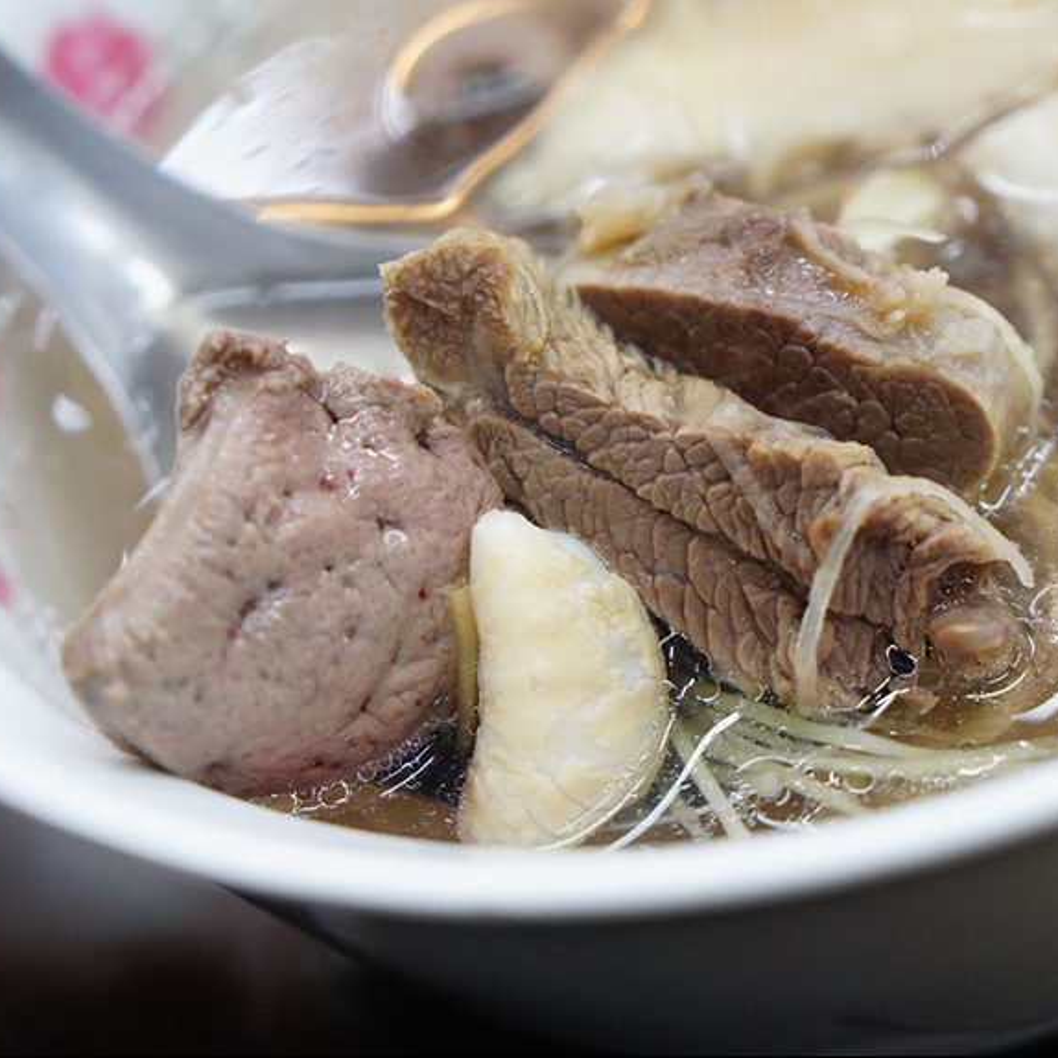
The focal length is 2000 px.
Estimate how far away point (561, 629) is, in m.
0.147
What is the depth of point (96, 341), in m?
0.193
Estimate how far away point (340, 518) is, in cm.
14.5
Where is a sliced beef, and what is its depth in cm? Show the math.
Position in the image: (686, 461)
Edges: (387, 284), (985, 638)
Size in the image = sqrt((985 - 387)^2 + (638 - 284)^2) = 695 px
Real size: about 5.3 cm
Distance = focal length * real size / size in the image = 2000 * 5.3 / 695 = 15.3 cm
